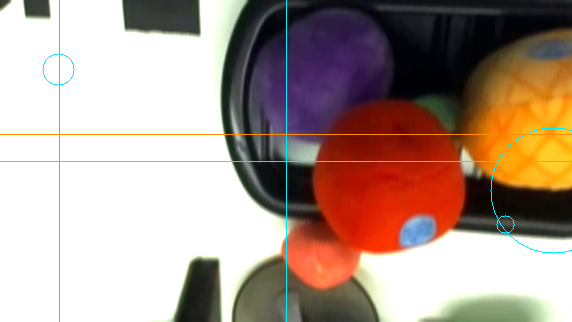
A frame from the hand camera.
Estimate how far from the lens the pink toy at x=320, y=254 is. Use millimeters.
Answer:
Maybe 417mm.
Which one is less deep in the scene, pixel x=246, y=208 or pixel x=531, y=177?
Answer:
Pixel x=531, y=177, I think.
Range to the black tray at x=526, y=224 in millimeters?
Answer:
Roughly 413mm.
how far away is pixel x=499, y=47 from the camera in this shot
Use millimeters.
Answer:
Roughly 393mm from the viewpoint.
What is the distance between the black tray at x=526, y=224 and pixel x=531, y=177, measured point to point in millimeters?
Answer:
70mm
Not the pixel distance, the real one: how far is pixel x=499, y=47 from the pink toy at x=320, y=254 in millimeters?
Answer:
My estimate is 164mm.
